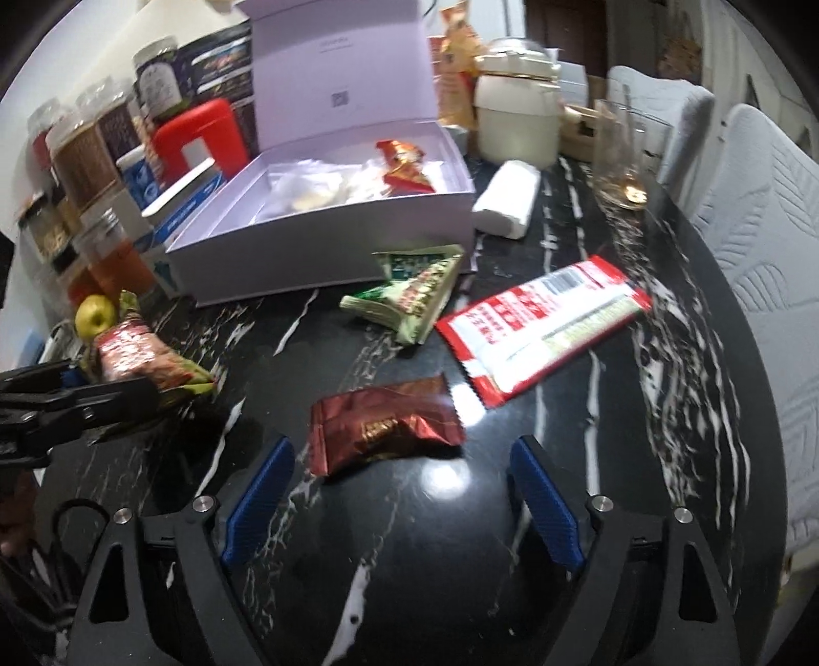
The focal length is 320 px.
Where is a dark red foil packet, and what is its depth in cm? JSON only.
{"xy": [379, 421], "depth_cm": 13.2}
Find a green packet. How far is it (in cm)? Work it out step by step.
Location: (408, 306)
Edges: (402, 281), (427, 336)
Apparent size = √((427 - 402)² + (336 - 281)²) = 60 px
Actual size ≈ 3.3 cm
Depth = focal length × actual size / apparent size = 320 × 3.3 / 60 = 17.6 cm
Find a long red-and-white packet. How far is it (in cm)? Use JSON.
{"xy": [518, 334], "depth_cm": 15.6}
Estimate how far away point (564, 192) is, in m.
0.271
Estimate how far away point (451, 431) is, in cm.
12.8
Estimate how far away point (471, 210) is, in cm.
16.7
